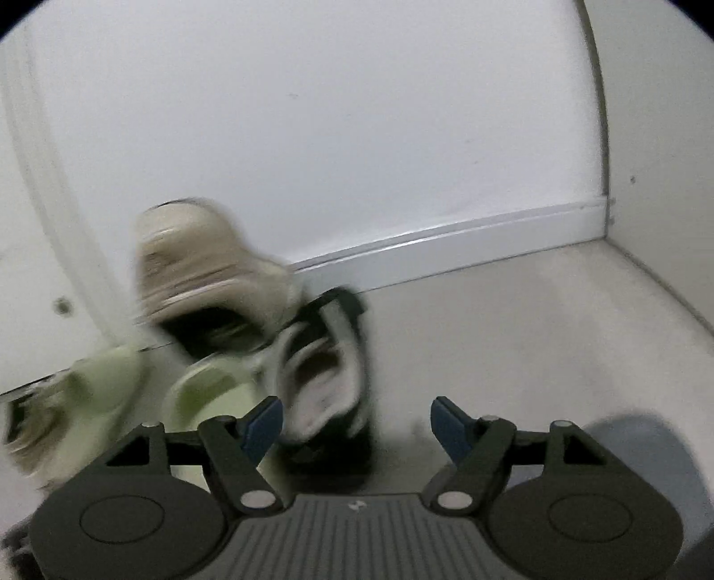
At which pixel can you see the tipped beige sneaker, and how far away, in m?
[209, 267], 0.193 m

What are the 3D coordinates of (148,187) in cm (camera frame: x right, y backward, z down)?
(-25.0, -32.3, -16.5)

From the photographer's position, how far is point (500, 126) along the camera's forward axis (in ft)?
0.981

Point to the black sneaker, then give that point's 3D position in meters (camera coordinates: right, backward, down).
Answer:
(330, 374), at (-0.016, -0.211, 0.032)

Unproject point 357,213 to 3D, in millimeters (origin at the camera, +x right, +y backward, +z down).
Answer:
(2, -362, -125)

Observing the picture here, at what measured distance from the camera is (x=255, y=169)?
326 millimetres

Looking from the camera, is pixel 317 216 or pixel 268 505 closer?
pixel 268 505

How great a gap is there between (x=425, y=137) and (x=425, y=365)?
23.8cm

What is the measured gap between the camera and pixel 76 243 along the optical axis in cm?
34.5

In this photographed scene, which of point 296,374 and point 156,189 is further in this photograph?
point 156,189

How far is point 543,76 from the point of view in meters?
0.256

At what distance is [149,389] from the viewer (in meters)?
0.367

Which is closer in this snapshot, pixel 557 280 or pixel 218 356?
pixel 218 356

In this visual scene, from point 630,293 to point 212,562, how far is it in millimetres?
406

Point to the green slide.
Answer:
[209, 392]

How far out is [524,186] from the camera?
1.113ft

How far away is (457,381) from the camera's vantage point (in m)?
0.263

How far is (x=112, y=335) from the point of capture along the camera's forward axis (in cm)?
43.4

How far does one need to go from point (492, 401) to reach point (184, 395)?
0.808 ft

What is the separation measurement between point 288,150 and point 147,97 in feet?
0.619
